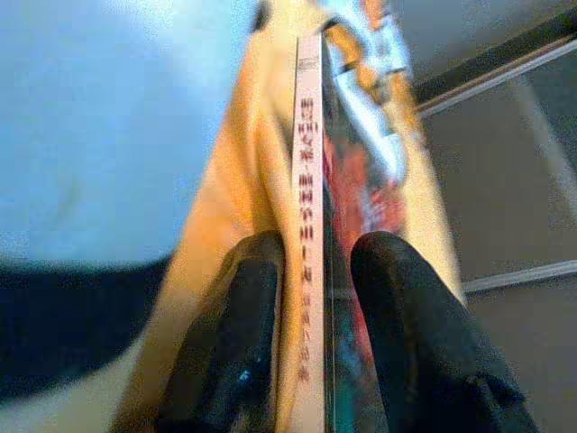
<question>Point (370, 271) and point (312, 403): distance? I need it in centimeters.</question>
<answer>3.3 centimeters.</answer>
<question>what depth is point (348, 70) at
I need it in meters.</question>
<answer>0.225 meters.</answer>
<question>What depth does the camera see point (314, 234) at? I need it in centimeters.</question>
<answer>10.7 centimeters.</answer>
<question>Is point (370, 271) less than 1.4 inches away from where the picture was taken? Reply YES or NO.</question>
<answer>NO.</answer>
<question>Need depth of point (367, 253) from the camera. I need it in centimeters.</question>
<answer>8.8 centimeters.</answer>
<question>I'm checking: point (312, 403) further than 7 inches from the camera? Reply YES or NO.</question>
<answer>NO.</answer>
